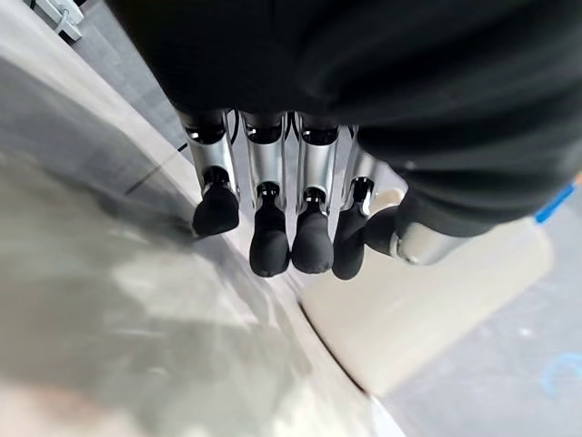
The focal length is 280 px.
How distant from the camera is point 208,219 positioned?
0.115 metres

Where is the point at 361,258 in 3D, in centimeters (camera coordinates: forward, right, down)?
(13.5, 3.0, 1.1)

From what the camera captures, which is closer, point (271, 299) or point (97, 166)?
point (97, 166)

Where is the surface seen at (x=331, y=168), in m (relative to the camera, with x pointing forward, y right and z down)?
(0.135, 0.016, -0.031)

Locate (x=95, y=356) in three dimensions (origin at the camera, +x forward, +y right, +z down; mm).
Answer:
(46, -32, 20)

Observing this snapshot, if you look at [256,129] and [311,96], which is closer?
[311,96]

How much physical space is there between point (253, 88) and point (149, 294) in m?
0.057

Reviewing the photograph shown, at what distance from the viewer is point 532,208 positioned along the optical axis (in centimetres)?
6.2

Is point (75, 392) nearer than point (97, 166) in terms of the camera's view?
Yes

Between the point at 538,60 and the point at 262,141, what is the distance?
0.337 ft

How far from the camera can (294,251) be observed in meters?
0.122

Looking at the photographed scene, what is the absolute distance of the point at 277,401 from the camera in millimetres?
86

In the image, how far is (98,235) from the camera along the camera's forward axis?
0.069 meters

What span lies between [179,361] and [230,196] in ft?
0.263

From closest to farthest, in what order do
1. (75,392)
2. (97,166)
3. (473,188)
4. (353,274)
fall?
(75,392) → (473,188) → (97,166) → (353,274)

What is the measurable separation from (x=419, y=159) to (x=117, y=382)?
7.1 centimetres

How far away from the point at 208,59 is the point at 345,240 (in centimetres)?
9.1

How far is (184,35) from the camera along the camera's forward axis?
0.196 ft

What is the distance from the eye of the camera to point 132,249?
0.253ft

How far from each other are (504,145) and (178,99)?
0.079 meters

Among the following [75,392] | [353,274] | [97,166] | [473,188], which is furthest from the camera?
[353,274]

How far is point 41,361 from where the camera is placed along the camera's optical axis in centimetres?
3.8

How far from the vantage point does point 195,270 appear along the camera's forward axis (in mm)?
104
